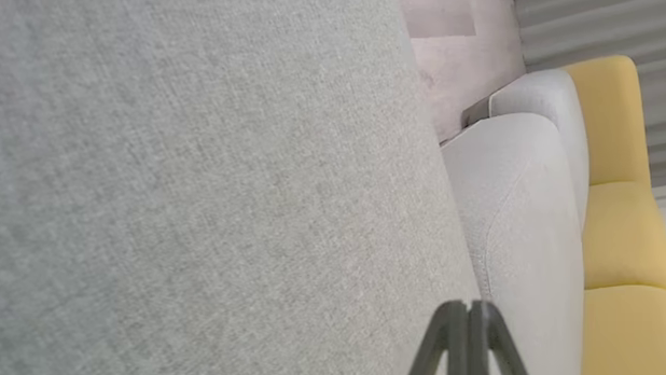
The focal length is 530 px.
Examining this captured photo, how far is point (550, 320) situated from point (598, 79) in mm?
2210

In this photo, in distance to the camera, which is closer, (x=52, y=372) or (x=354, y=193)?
(x=52, y=372)

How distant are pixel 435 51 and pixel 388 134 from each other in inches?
58.10

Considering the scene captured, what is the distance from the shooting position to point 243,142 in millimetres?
185

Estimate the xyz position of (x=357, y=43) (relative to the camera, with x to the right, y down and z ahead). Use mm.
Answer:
(13, -71, 281)

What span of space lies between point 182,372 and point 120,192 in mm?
48

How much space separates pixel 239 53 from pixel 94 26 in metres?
0.052

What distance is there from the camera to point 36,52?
5.38 inches

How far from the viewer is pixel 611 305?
1428mm

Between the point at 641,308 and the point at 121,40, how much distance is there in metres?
1.568

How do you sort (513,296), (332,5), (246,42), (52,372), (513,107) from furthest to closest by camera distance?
(513,107) > (513,296) > (332,5) > (246,42) > (52,372)

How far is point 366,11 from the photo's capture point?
1.017ft

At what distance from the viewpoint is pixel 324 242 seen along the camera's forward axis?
0.688ft

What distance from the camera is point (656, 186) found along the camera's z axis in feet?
10.605

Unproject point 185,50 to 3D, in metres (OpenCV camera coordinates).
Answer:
(-0.041, -0.039, 0.175)

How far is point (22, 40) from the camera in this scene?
0.443ft

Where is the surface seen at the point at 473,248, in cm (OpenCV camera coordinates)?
(16.5, 7.0, 61.2)

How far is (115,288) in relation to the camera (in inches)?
5.36

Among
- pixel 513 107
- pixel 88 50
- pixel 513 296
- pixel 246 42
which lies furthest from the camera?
pixel 513 107

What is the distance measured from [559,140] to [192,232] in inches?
56.14

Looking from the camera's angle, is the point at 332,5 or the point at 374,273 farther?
the point at 332,5

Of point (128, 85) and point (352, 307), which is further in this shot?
point (352, 307)

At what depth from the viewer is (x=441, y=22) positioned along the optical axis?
1807mm
